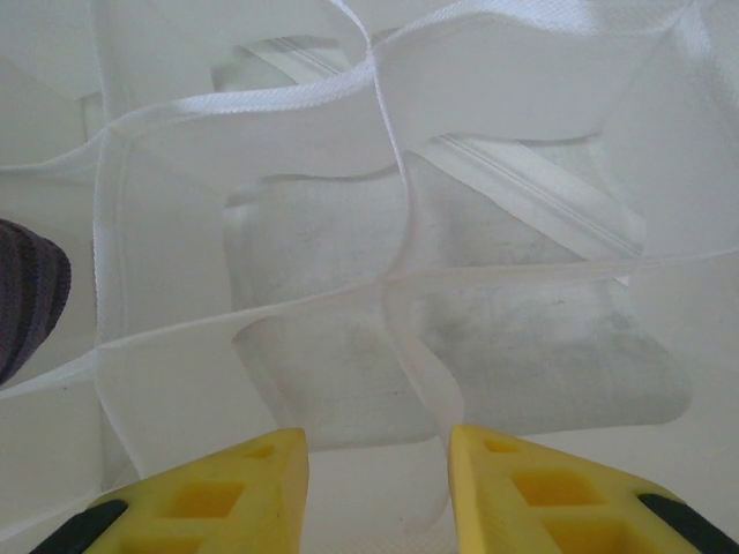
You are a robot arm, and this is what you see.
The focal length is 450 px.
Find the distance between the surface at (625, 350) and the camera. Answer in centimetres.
~17.7 cm.
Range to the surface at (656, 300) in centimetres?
~17.5 cm.
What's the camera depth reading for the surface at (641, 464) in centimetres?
~17.1 cm.
